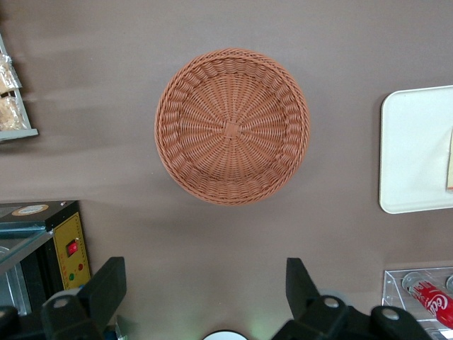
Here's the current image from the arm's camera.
Q: what's the side-to-side gap from the fingers to the basket at <233, 127>
Measure in m.
A: 0.024 m right
Q: What is the depth value of the basket at <233, 127> in m?
A: 0.557 m
